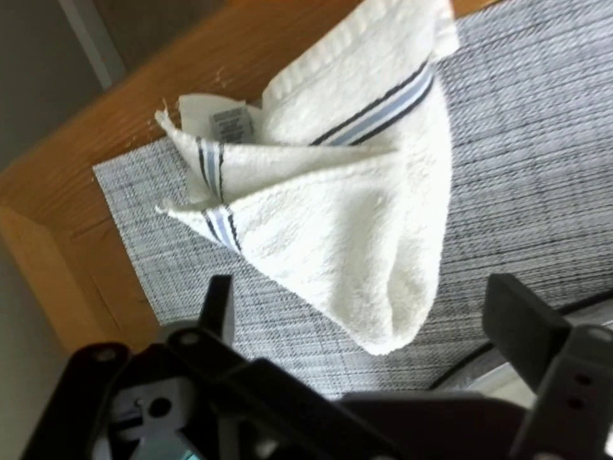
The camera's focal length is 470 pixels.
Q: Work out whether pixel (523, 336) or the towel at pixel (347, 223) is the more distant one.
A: towel at pixel (347, 223)
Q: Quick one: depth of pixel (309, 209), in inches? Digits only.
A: 10.8
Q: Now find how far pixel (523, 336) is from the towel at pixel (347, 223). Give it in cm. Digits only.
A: 14.3
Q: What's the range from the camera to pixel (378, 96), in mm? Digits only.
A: 241
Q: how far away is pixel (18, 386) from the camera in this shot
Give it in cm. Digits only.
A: 62.8
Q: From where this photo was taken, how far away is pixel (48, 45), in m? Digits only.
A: 0.913
